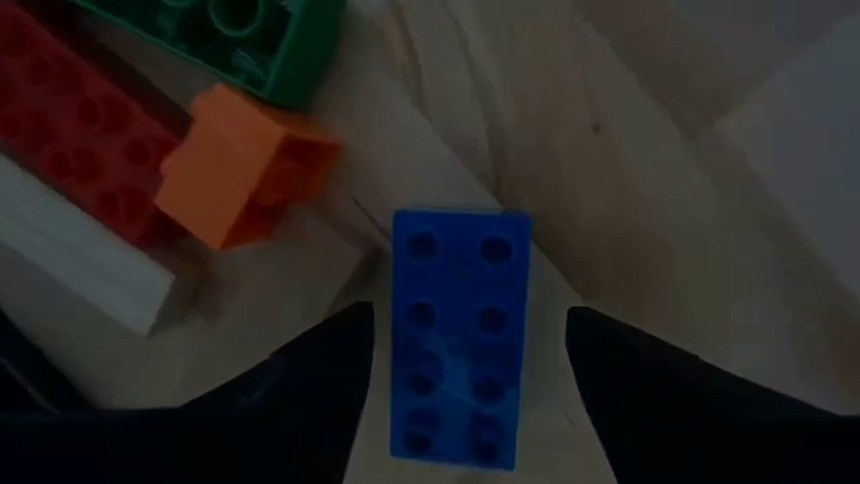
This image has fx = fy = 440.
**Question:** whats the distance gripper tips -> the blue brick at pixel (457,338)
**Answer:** 0.8 centimeters

